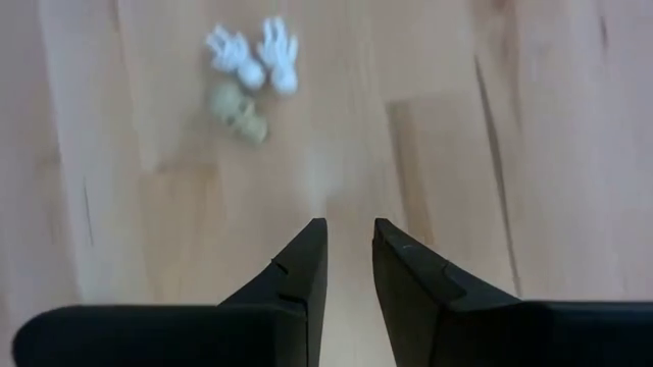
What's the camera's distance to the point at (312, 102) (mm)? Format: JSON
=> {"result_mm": 163}
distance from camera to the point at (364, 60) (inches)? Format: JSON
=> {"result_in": 6.3}
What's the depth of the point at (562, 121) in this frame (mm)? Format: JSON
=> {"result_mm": 148}
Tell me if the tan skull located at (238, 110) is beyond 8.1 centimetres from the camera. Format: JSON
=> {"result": true}
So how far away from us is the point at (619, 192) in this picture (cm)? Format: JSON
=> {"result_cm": 14.5}
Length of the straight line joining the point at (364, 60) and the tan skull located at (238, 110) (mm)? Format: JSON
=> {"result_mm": 65}
